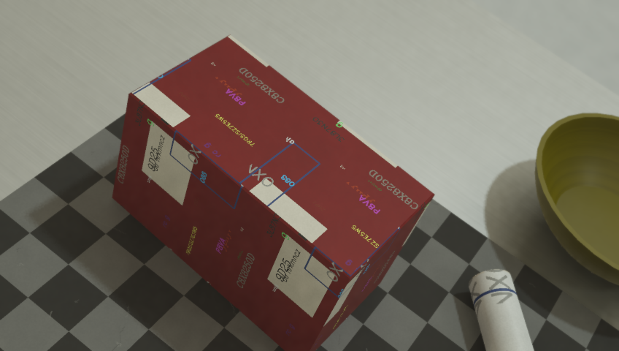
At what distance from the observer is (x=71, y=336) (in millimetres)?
351

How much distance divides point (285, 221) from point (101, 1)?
0.225 m

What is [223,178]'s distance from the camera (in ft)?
1.103

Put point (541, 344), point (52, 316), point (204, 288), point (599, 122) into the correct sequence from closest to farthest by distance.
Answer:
1. point (52, 316)
2. point (204, 288)
3. point (541, 344)
4. point (599, 122)

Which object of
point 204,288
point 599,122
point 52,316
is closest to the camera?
point 52,316

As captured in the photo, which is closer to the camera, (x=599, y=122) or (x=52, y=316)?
(x=52, y=316)

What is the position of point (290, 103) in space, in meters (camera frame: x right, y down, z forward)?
(-0.008, -0.031, 0.368)

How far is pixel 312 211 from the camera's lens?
1.093ft

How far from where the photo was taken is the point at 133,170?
375 mm

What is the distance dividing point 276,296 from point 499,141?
20.5 cm

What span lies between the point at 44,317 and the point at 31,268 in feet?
0.082

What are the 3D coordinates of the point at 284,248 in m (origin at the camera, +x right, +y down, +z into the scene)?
(-0.010, 0.029, 0.335)

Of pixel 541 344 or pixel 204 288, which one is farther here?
pixel 541 344

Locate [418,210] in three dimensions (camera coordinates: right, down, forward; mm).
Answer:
(45, 15, 350)

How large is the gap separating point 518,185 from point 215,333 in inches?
8.05

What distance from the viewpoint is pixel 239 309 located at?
1.242ft

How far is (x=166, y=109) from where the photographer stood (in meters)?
0.347

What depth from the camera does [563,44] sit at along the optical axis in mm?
1775

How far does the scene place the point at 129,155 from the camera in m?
0.371

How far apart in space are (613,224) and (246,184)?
243 mm

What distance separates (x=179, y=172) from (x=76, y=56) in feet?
0.445

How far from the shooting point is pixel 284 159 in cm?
34.7
